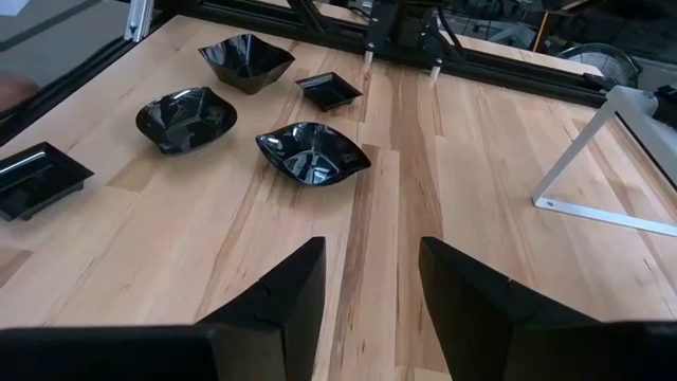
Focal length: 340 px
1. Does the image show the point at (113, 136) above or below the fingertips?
The point at (113, 136) appears above the fingertips in the image.
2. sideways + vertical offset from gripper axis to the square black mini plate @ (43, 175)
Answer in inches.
Move 10.1 inches to the left and 1.2 inches down.
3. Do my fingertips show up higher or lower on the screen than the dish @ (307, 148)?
The fingertips are lower in the picture.
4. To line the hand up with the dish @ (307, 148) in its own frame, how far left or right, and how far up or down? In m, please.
To line the gripper up with the dish @ (307, 148) in its own frame, it should move 0.048 metres to the left and 0.027 metres down.
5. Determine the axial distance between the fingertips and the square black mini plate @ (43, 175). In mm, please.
167 millimetres in the pointing direction.
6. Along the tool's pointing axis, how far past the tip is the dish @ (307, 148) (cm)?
Estimated 24.4 centimetres.
